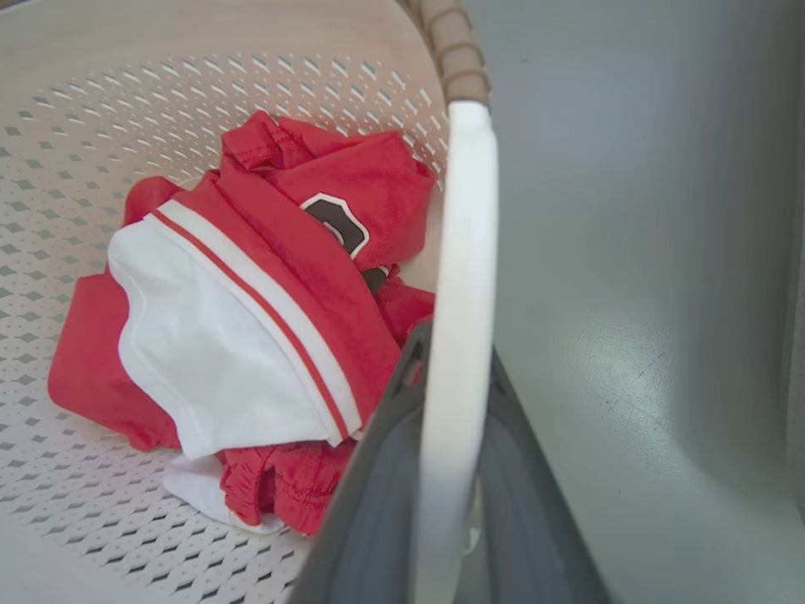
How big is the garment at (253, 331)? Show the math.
Physical span: about 15.0 cm
Edges: (236, 447), (285, 118)
Span in pixels = sqrt((285 - 236)^2 + (447 - 118)^2) = 333 px
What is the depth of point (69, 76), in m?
0.177
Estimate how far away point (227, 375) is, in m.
0.171
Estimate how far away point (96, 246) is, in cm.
24.3
